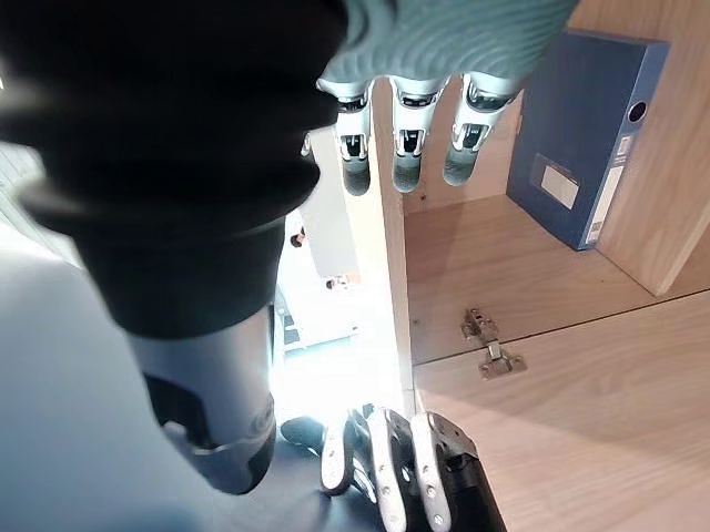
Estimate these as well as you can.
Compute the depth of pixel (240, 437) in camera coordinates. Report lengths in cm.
9.1
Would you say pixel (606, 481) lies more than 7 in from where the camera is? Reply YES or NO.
YES
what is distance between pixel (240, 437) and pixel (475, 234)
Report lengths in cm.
49.1
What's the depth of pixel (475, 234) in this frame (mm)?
512
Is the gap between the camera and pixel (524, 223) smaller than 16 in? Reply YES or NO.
NO
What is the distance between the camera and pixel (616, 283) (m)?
0.419
